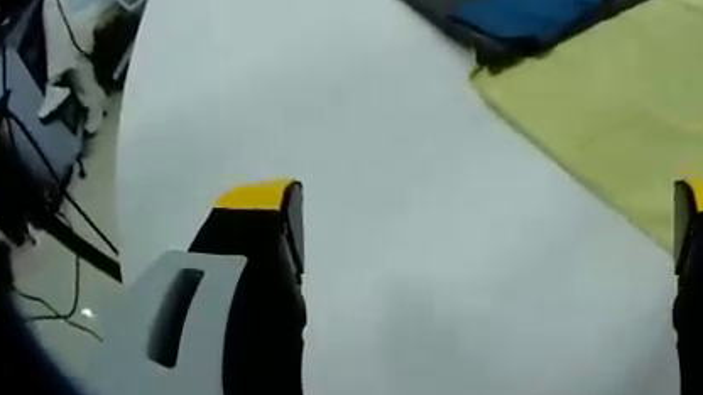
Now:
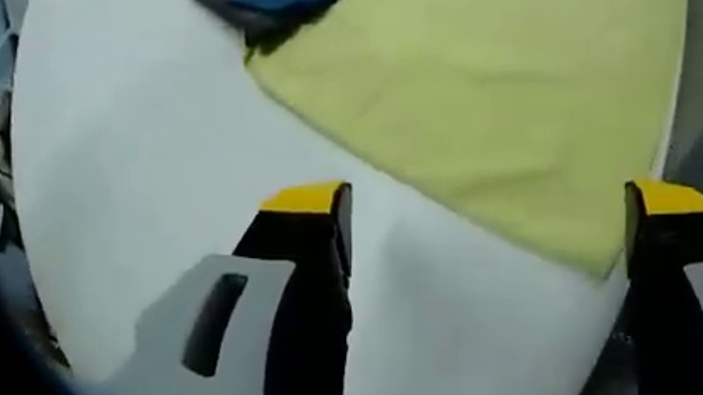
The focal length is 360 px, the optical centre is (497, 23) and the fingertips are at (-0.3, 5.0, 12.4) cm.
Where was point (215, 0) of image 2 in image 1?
[434, 12]
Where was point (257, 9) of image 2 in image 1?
[483, 32]
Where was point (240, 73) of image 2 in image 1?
[463, 86]
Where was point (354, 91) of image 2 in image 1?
[577, 127]
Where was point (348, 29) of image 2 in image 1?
[570, 71]
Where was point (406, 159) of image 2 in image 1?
[617, 189]
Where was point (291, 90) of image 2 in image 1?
[519, 113]
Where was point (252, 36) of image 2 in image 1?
[483, 56]
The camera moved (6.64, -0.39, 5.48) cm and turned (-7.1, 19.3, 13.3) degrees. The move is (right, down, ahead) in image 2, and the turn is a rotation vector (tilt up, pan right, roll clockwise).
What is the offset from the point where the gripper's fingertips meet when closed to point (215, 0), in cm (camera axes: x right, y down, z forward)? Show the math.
In image 1: (434, 12)
Lens distortion: too large to triangulate
Depth by eye ≈ 23.2 cm
Right of the camera ≈ -23.5 cm
Down from the camera ≈ -1.9 cm
From the fingertips = (right, down, depth) - fingertips = (-23.5, -1.9, 23.2) - (-0.3, 5.0, 12.4) = (-23.2, -6.9, 10.8) cm
Is that point where the fingertips would close? no
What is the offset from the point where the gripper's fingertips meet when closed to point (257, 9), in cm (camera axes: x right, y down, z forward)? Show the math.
In image 1: (483, 32)
Lens distortion: too large to triangulate
Depth by eye ≈ 22.1 cm
Right of the camera ≈ -17.5 cm
Down from the camera ≈ -1.1 cm
From the fingertips = (right, down, depth) - fingertips = (-17.5, -1.1, 22.1) - (-0.3, 5.0, 12.4) = (-17.2, -6.1, 9.7) cm
Is that point where the fingertips would close? no
